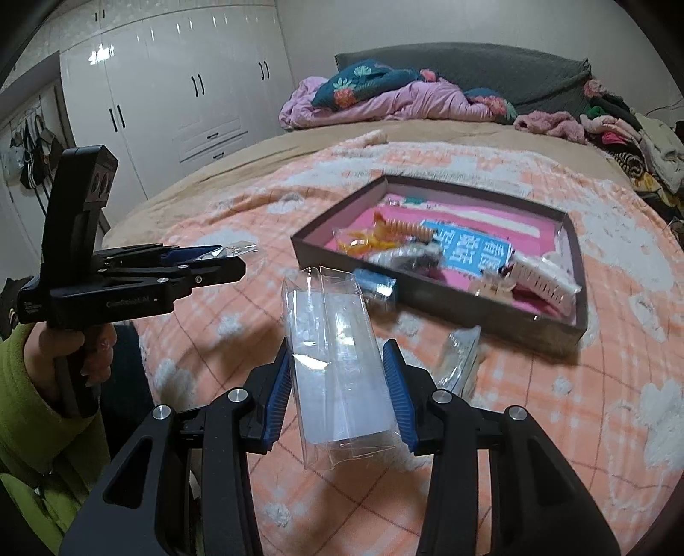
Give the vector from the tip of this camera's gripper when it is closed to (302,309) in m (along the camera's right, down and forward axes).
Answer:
(-0.020, -0.022, 0.003)

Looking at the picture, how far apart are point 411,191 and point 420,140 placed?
0.530 meters

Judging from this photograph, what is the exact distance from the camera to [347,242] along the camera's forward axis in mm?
302

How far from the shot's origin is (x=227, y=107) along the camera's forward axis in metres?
1.901

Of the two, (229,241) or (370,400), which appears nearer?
(370,400)

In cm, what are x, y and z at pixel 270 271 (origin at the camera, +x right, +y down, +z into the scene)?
(-8.3, -1.1, 30.7)

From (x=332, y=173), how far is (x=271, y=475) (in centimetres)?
56.6

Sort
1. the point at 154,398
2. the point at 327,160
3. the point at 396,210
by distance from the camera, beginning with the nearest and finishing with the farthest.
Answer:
the point at 154,398
the point at 396,210
the point at 327,160

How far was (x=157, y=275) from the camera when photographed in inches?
5.23

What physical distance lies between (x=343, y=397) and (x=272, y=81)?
10.077 ft

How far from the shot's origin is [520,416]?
59 mm

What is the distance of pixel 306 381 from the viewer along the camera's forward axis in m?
0.105

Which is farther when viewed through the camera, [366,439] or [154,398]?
[154,398]

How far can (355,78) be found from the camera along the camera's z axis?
1217mm

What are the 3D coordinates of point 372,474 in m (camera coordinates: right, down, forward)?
(0.021, 0.125, 0.135)

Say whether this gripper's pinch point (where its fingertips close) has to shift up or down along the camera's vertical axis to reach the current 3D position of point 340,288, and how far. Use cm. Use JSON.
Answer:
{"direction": "up", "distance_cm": 3.3}

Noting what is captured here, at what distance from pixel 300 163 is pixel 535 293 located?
0.672 metres

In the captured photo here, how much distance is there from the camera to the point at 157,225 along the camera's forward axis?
1.941ft

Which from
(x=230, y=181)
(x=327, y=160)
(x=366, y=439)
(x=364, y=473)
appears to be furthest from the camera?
(x=230, y=181)

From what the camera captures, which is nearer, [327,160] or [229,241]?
[229,241]

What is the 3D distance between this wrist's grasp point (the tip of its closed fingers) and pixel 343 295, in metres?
0.030

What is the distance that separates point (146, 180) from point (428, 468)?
237.2 cm

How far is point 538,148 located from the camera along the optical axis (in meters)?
0.655

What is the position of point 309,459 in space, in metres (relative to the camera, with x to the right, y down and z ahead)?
(-0.013, 0.074, 0.090)

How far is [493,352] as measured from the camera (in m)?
0.181

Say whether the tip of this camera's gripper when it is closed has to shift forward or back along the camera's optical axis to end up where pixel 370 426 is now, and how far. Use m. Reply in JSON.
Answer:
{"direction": "back", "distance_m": 0.039}

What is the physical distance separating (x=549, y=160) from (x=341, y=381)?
774 millimetres
